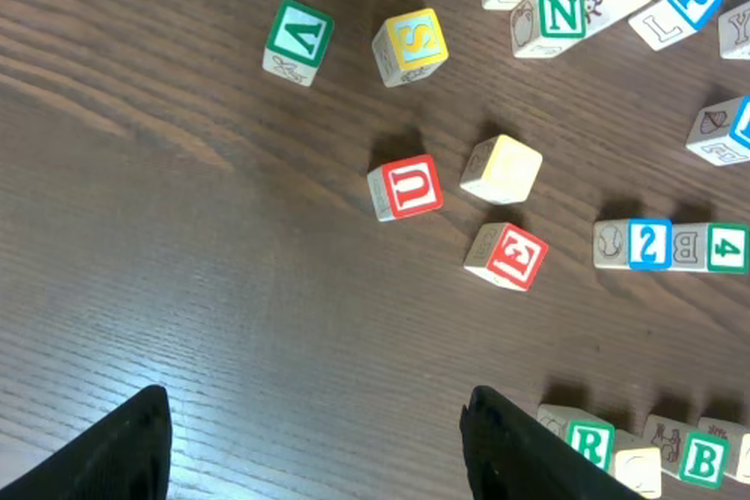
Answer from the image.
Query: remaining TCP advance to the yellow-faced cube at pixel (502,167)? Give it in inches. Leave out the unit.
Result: 7.7
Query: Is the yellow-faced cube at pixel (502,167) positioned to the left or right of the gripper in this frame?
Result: right
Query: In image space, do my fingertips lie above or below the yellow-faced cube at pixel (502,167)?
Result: below
